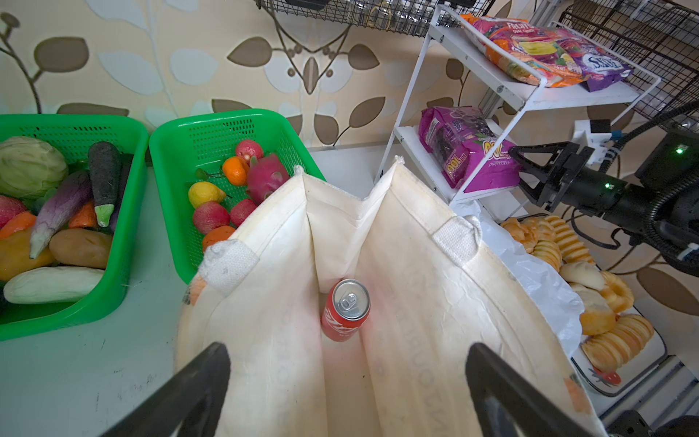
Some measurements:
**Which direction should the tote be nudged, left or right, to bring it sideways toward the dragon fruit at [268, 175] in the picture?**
left

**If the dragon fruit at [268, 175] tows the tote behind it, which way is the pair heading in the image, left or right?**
left

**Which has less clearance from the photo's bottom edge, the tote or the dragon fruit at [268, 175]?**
the tote

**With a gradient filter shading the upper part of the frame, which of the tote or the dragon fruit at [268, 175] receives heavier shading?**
the dragon fruit

